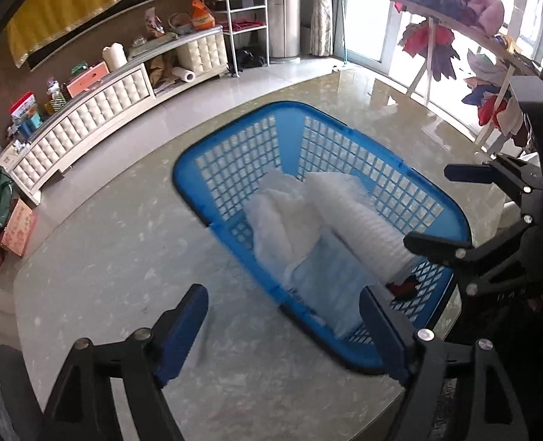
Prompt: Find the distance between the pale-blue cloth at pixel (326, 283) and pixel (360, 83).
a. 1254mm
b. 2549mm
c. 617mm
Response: c.

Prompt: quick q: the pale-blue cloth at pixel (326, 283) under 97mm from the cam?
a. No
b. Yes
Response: a.

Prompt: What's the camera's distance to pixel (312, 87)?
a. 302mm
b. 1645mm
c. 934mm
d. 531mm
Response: d.

